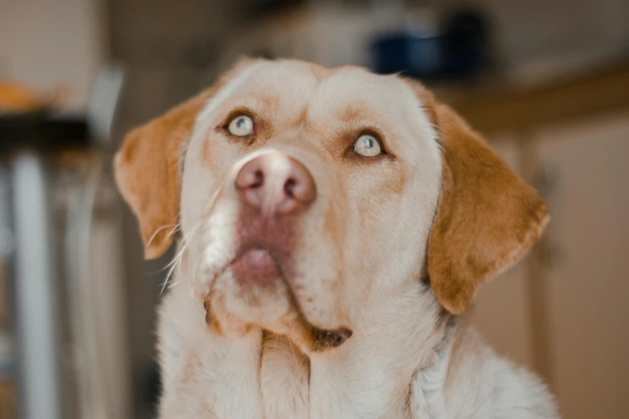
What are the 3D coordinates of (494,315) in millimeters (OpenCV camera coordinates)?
(676, 400, 2627)

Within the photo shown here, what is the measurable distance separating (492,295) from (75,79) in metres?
3.06

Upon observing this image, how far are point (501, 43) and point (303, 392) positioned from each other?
10.3 feet

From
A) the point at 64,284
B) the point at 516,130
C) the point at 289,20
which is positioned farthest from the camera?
the point at 289,20

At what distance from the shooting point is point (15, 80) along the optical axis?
13.8 feet

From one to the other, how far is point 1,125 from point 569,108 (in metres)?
1.91

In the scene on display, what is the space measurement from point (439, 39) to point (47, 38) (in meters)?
2.57

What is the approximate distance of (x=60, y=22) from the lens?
443 centimetres

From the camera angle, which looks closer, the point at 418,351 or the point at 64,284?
the point at 418,351

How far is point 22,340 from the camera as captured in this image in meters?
2.02

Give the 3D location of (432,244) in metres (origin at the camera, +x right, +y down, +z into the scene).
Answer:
(0.19, 0.06, 1.10)

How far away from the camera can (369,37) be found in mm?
4031

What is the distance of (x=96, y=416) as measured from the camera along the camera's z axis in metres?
2.63

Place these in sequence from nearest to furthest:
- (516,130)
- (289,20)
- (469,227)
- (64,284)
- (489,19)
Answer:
1. (469,227)
2. (64,284)
3. (516,130)
4. (489,19)
5. (289,20)

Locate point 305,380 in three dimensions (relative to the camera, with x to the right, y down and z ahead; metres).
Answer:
(-0.01, 0.27, 1.09)

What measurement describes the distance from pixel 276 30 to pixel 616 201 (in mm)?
2933

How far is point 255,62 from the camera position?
1289mm

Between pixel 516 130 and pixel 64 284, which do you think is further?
pixel 516 130

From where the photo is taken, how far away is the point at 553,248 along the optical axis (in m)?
2.53

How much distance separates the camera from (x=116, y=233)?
4598 mm

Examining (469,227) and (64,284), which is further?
(64,284)

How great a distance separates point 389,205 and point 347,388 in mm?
298

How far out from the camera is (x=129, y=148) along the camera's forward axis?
128 cm
